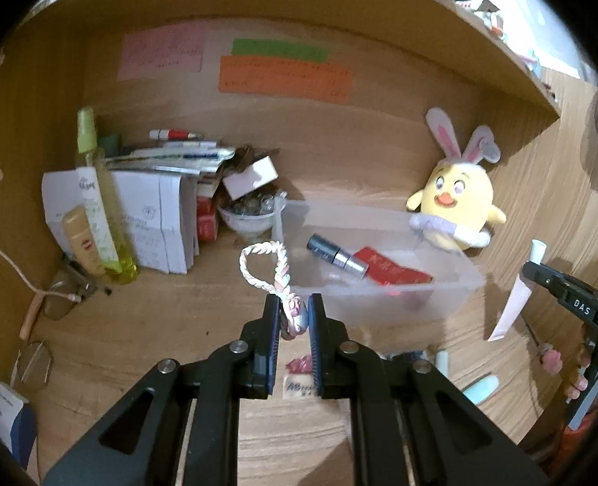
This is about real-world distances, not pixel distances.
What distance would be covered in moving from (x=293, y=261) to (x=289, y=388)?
184mm

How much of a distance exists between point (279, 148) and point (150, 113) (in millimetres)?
226

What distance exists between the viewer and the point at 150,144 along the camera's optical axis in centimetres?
30.1

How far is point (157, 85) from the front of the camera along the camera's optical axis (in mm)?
256

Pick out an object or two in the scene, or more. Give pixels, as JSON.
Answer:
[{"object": "clear box", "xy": [380, 297]}]

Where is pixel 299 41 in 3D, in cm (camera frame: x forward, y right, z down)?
(26.2, 0.3, -30.5)

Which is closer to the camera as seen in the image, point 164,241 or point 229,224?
point 164,241

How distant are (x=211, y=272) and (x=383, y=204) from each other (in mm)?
363

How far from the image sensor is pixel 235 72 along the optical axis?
278 millimetres

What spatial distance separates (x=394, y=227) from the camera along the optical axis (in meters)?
0.36

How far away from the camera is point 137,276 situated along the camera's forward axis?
10.29 inches

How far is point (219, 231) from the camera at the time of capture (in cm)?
36.3

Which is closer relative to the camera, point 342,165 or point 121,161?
point 121,161

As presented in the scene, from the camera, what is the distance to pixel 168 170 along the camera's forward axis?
8.65 inches

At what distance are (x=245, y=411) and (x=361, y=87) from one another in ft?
1.51

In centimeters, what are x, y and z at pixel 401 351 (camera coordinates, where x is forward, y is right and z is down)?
(23.0, 11.7, 12.2)

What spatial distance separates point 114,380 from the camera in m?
0.15

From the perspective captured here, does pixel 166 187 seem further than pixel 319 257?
No
